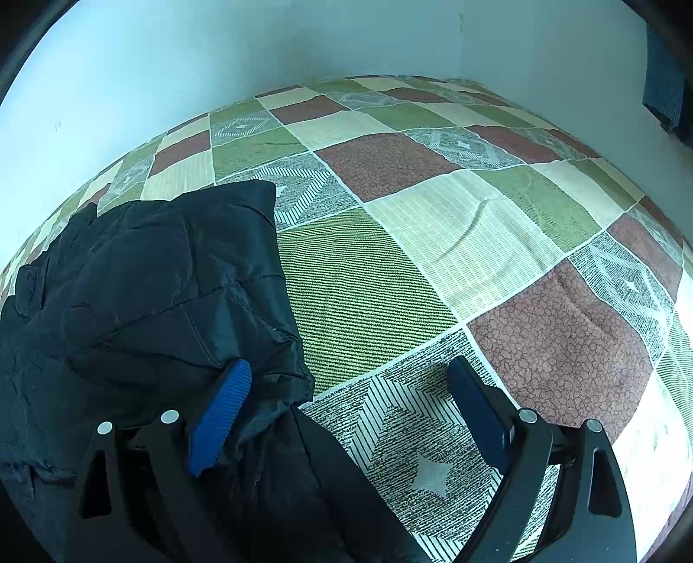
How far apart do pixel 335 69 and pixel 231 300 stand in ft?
2.320

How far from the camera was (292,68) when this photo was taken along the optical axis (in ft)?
1.573

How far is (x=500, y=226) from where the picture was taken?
0.170m

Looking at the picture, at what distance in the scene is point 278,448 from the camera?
0.089 meters

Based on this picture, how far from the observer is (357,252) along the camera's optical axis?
0.162 meters

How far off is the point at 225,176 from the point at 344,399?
0.248 meters

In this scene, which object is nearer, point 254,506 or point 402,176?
point 254,506

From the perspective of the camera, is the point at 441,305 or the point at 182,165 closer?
the point at 441,305

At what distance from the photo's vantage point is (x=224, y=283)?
0.381 ft

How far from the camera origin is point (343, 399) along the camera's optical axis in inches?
4.35

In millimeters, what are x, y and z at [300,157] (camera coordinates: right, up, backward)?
(-51, 137, -248)

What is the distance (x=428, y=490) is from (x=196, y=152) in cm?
43.8

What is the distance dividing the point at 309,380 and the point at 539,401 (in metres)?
0.112

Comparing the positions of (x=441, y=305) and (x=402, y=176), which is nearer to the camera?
(x=441, y=305)

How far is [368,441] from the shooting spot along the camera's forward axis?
0.099 m

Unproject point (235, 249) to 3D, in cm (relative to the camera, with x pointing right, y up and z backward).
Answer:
(-5.8, 2.1, -12.5)

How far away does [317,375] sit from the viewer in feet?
0.388

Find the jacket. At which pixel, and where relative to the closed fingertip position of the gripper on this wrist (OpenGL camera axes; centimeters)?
[152, 295], offset (-10.0, 3.4, 2.3)
